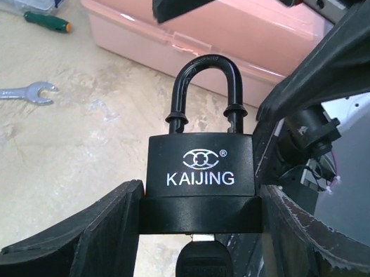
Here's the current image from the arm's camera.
The black-headed key near <200, 271> — depth?
[1] 137 mm
[2] 301 mm
1
From where this photo was taken, how far away is the point at <250, 180>?
[1] 134 mm
[2] 279 mm
1
Work out how far the black KAIJING padlock near <200, 170> is from the camera's viewpoint.
[1] 32 mm
[2] 66 mm
[3] 137 mm
3
Range to the point at <106, 267>?
[1] 184 mm
[2] 94 mm
2
The point at <41, 34> or the point at <241, 253>: which one is nearer the camera?
[1] the point at <241, 253>
[2] the point at <41, 34>
1
Given the point at <240, 125> and the point at <261, 150>, return the one farther from the camera.
[1] the point at <240, 125>
[2] the point at <261, 150>
2
